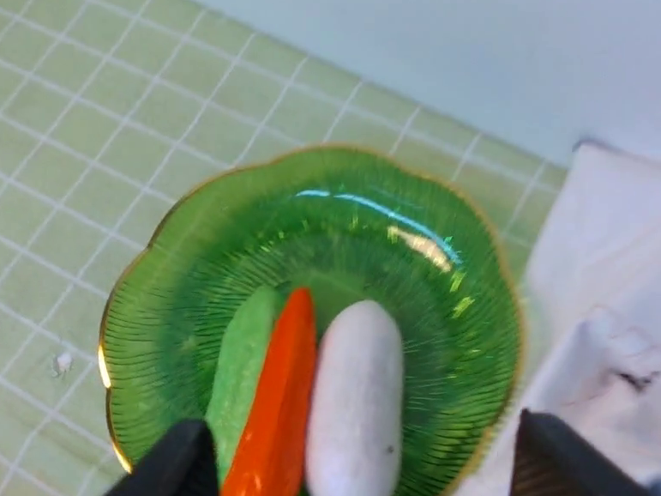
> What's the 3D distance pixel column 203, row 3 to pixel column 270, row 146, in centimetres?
13.8
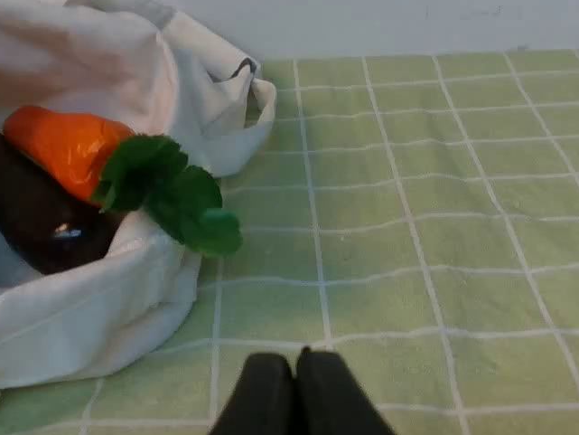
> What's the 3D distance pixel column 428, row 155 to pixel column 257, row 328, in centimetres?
16.7
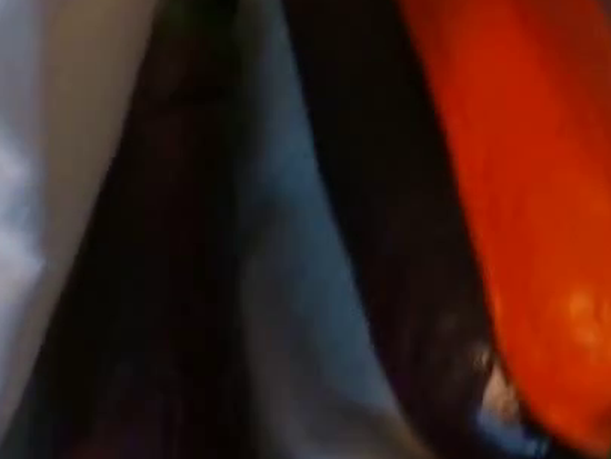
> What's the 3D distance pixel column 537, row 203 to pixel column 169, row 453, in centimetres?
7.6
